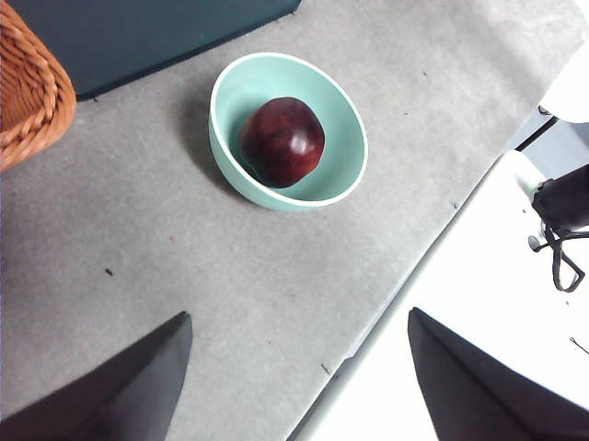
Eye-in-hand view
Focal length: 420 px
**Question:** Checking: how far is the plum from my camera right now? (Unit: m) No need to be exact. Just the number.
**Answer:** 0.28

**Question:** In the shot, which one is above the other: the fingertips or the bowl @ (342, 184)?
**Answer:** the bowl @ (342, 184)

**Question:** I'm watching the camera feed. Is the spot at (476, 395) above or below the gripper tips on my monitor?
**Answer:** below

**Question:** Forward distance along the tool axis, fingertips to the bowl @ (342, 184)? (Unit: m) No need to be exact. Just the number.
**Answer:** 0.19

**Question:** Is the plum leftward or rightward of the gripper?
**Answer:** left

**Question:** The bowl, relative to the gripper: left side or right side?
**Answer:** right

